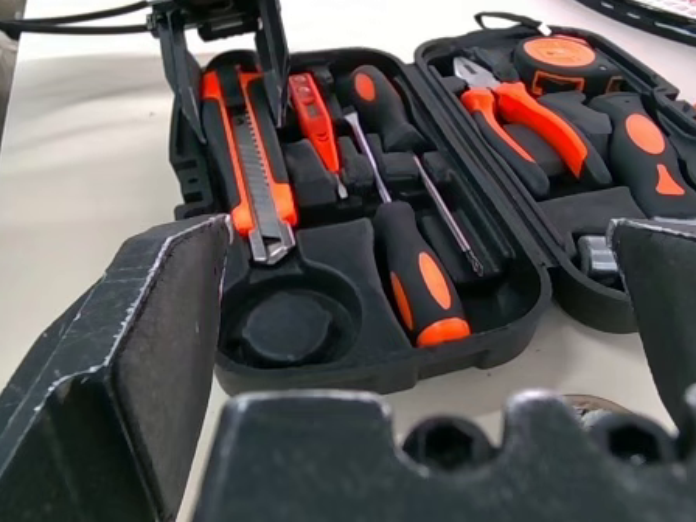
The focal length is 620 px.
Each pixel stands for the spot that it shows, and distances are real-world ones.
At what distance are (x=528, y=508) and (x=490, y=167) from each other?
273 mm

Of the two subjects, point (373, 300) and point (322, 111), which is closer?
point (373, 300)

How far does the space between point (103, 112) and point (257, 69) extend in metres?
0.11

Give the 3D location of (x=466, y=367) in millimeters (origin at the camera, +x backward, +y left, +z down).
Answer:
(-234, -45, 40)

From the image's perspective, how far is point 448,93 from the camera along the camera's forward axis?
350 mm

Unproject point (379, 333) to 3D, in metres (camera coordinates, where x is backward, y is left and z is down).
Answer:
(-0.232, -0.012, 0.027)

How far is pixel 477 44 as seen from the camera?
0.41 meters

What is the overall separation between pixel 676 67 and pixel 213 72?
0.35 m

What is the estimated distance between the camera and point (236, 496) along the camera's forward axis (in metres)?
0.05

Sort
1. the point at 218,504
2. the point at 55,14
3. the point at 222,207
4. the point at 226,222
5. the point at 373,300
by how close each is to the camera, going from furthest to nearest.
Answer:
the point at 55,14
the point at 222,207
the point at 373,300
the point at 226,222
the point at 218,504

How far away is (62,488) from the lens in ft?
0.20

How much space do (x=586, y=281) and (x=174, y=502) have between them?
21.1 centimetres

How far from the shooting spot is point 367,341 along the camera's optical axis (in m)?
0.23

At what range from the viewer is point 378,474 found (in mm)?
47

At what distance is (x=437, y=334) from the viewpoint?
23.4 centimetres

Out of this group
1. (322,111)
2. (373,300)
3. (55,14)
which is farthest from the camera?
(55,14)

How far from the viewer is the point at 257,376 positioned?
210 mm

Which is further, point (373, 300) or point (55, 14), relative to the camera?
point (55, 14)

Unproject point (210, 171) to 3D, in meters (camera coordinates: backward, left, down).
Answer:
(-0.305, 0.067, -0.044)

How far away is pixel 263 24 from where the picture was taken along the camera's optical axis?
31.2cm

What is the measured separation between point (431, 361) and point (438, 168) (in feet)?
0.40

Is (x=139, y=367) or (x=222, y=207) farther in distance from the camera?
(x=222, y=207)

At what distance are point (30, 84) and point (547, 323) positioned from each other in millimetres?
369
